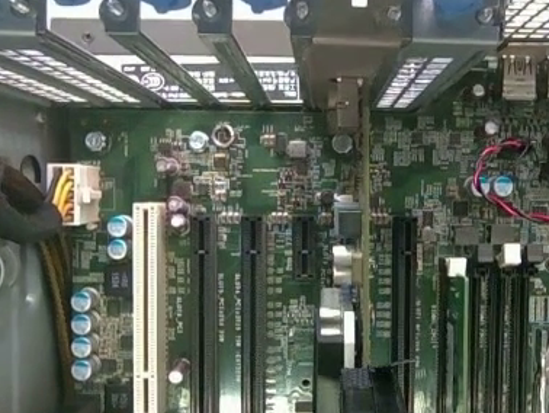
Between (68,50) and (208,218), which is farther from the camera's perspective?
(208,218)

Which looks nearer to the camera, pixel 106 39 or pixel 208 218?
pixel 106 39

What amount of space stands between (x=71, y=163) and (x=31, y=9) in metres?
0.119

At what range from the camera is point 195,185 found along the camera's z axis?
0.239 m

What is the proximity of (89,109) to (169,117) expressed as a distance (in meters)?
0.032

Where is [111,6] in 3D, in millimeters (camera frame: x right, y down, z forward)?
(-35, -43, 128)

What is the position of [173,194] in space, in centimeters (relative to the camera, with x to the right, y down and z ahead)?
(-4.0, -0.5, 23.9)

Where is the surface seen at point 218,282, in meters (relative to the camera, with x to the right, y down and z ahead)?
(-0.022, 0.031, 0.239)

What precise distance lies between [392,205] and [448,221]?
2.4cm

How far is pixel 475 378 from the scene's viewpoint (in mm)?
229

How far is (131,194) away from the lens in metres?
0.241

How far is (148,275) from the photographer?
9.08 inches

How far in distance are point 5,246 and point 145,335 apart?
6.1 cm

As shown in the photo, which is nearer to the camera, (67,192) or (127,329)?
(67,192)

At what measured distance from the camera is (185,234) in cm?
23.8

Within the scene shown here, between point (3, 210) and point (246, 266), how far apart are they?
92mm

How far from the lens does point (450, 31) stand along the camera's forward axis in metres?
0.123

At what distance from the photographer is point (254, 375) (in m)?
0.238

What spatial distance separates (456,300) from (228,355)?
0.097 meters

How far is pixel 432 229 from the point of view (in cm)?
23.1

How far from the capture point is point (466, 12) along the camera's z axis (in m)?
0.118

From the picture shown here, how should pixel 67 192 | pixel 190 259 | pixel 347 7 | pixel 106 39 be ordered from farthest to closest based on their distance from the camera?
1. pixel 190 259
2. pixel 67 192
3. pixel 106 39
4. pixel 347 7

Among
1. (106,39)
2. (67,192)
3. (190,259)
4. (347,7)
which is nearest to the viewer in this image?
(347,7)
